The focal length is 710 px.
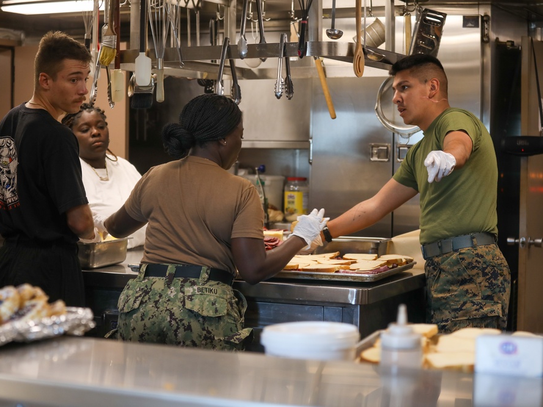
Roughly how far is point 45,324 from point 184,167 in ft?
3.27

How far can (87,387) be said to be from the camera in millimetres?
1239

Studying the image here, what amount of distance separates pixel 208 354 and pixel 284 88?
1.53m

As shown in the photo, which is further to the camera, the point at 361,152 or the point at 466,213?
the point at 361,152

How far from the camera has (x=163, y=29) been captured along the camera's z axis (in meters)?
2.83

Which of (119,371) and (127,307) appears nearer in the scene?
(119,371)

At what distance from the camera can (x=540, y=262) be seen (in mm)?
4654

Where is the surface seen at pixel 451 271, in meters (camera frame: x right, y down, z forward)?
(0.73, 0.28, 2.86)

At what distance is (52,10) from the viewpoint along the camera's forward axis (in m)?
5.06

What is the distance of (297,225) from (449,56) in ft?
7.80

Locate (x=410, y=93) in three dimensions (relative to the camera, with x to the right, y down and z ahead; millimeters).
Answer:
(607, -482, 3114)

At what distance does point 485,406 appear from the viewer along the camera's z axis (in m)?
1.15

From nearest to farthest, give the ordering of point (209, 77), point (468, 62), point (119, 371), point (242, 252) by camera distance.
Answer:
point (119, 371), point (242, 252), point (209, 77), point (468, 62)

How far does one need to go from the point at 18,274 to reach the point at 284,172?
3.17m

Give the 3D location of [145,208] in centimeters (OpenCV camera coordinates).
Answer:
(-43, 2, 240)

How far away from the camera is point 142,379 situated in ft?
4.19

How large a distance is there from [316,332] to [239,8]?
349cm

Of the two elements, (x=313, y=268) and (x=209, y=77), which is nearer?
(x=313, y=268)

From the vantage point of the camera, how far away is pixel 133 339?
2381mm

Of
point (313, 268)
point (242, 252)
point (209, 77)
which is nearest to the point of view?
point (242, 252)

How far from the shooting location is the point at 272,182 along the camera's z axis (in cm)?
527

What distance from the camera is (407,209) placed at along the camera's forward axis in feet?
15.2

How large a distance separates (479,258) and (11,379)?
2047 millimetres
